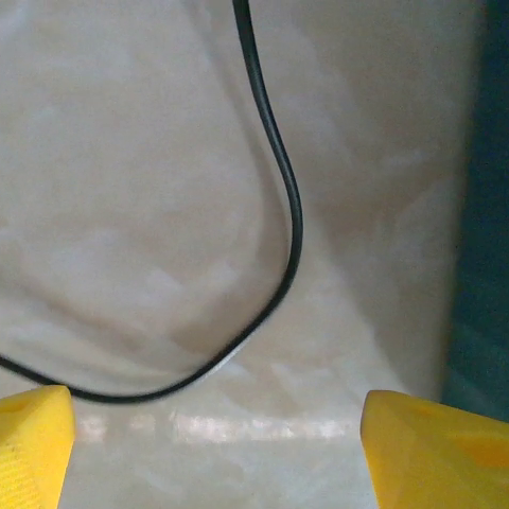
How big is the sideways gap from the hand to the teal bin at [508, 212], and which way? No need to be exact. 76 mm right
Give the vertical distance between the gripper's pointing direction and the teal bin at [508, 212] in the hand-mounted camera view. No need to be exact. 35 mm up
how far is the teal bin at [508, 212] in front of gripper along the direction its pointing
No need to be exact. 34 mm
